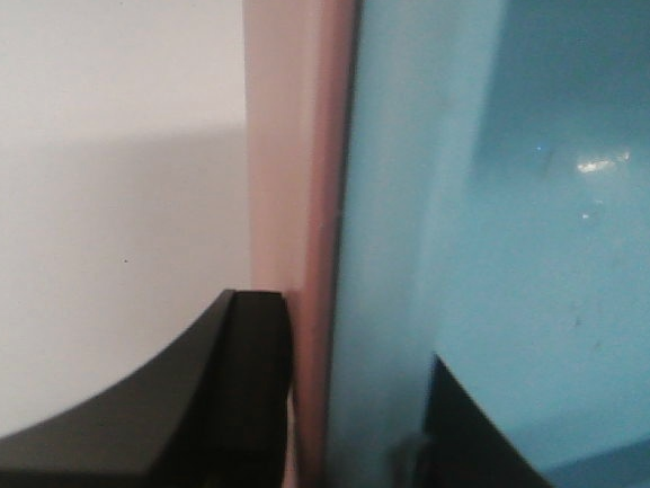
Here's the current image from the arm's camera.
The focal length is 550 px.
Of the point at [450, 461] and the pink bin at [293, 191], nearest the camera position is the point at [450, 461].
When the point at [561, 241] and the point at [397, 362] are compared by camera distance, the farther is the point at [561, 241].
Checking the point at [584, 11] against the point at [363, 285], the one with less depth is the point at [363, 285].
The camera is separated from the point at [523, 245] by 18 cm.
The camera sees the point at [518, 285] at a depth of 18 cm.
